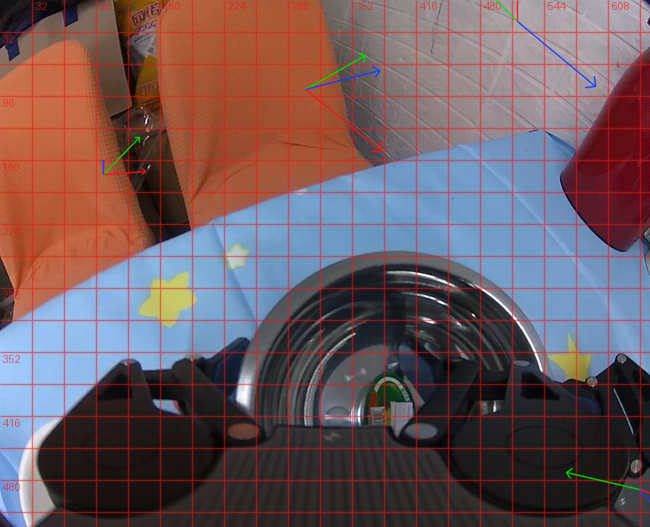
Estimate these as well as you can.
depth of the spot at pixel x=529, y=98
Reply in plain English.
From where the picture was taken, the spot at pixel x=529, y=98 is about 0.366 m away.

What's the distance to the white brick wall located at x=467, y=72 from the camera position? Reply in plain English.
Looking through the camera, the white brick wall located at x=467, y=72 is about 0.445 m away.

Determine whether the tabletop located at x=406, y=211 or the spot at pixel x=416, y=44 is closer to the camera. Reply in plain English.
Of the two, the tabletop located at x=406, y=211 and the spot at pixel x=416, y=44, the one nearest the camera is the tabletop located at x=406, y=211.

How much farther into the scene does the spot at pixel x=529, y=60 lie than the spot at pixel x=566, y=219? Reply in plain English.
Along the depth axis, the spot at pixel x=529, y=60 lies beyond the spot at pixel x=566, y=219 by 0.066 m.

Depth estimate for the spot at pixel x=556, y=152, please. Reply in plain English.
The photo places the spot at pixel x=556, y=152 at a depth of 0.339 m.

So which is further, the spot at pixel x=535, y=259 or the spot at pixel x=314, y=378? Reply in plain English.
Depth comparison of the spot at pixel x=535, y=259 and the spot at pixel x=314, y=378: the farther is the spot at pixel x=535, y=259.

